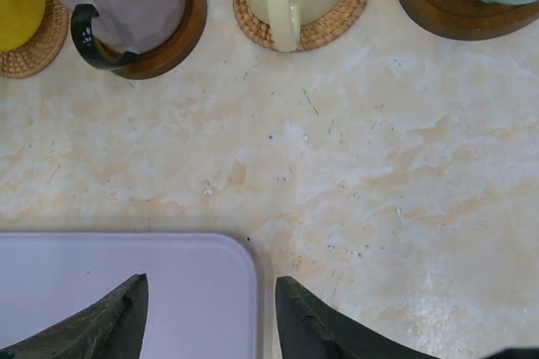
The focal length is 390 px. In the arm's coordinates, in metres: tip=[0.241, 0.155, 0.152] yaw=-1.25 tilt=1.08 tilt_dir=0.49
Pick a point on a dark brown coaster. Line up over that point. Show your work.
Dark brown coaster: pixel (454, 17)
Going straight down, the gripper lands at: (270, 295)
Offset right in the picture ~ 0.131 m
Offset up in the picture ~ 0.185 m
Picture right, in the arm's axes = (cos(yaw), sin(yaw)) = (cos(-1.25), sin(-1.25)) = (0.315, -0.949)
Picture up, in the arm's axes = (-sin(yaw), cos(yaw)) = (0.949, 0.315)
Move = offset right * picture right + offset up * picture up = 0.131 * (0.315, -0.949) + 0.185 * (0.949, 0.315) = (0.217, -0.066) m
Goal = tip + move = (0.241, 0.155) + (0.217, -0.066) = (0.458, 0.089) m
Distance to move = sqrt(0.217**2 + (-0.066)**2) = 0.227 m
Lined up before moving (within 0.02 m)? 0.227 >= 0.02, so no
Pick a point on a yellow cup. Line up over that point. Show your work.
Yellow cup: pixel (2, 21)
Going straight down, the gripper lands at: (270, 295)
Offset right in the picture ~ -0.198 m
Offset up in the picture ~ 0.212 m
Picture right, in the arm's axes = (cos(yaw), sin(yaw)) = (cos(-1.25), sin(-1.25)) = (0.315, -0.949)
Picture up, in the arm's axes = (-sin(yaw), cos(yaw)) = (0.949, 0.315)
Move = offset right * picture right + offset up * picture up = -0.198 * (0.315, -0.949) + 0.212 * (0.949, 0.315) = (0.139, 0.255) m
Goal = tip + move = (0.241, 0.155) + (0.139, 0.255) = (0.380, 0.410) m
Distance to move = sqrt(0.139**2 + 0.255**2) = 0.290 m
Lined up before moving (within 0.02 m)? 0.290 >= 0.02, so no
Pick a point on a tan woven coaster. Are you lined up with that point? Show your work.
Tan woven coaster: pixel (317, 34)
Going straight down, the gripper lands at: (270, 295)
Offset right in the picture ~ 0.041 m
Offset up in the picture ~ 0.194 m
Picture right, in the arm's axes = (cos(yaw), sin(yaw)) = (cos(-1.25), sin(-1.25)) = (0.315, -0.949)
Picture up, in the arm's axes = (-sin(yaw), cos(yaw)) = (0.949, 0.315)
Move = offset right * picture right + offset up * picture up = 0.041 * (0.315, -0.949) + 0.194 * (0.949, 0.315) = (0.197, 0.022) m
Goal = tip + move = (0.241, 0.155) + (0.197, 0.022) = (0.438, 0.177) m
Distance to move = sqrt(0.197**2 + 0.022**2) = 0.198 m
Lined up (within 0.02 m)? 0.198 >= 0.02, so no
